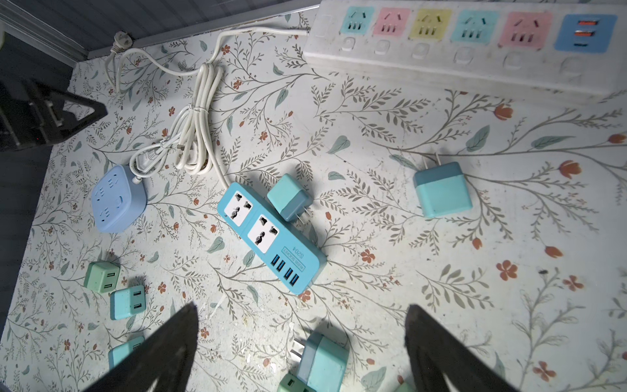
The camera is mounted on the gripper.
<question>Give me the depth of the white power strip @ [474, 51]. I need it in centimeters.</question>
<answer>The white power strip @ [474, 51] sits about 22.1 cm away.</answer>
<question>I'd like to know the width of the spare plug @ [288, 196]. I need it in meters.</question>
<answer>Just about 0.048 m.</answer>
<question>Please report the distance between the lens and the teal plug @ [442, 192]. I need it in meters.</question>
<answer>The teal plug @ [442, 192] sits about 0.215 m away.</answer>
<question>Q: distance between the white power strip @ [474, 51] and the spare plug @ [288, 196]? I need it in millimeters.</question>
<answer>Approximately 242 mm.</answer>
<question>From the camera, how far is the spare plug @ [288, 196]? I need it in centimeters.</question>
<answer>27.2 cm.</answer>
